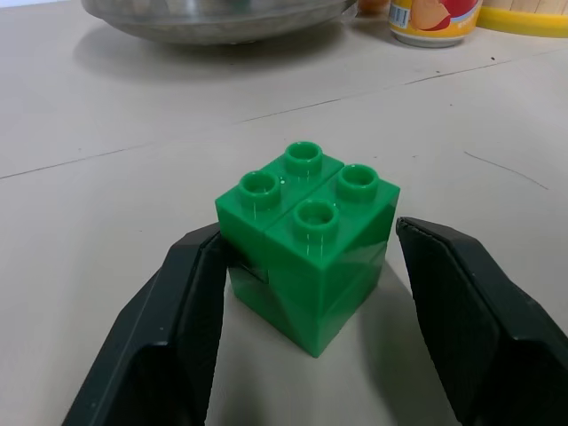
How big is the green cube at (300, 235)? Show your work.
Actual size ≈ 5.2 cm
Edge pixels: (247, 304), (358, 164)
Size in pixels = sqrt((358 - 247)^2 + (304 - 164)^2) = 179 px
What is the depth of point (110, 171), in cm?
16.3
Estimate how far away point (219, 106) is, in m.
0.202
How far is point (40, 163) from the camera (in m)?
0.171
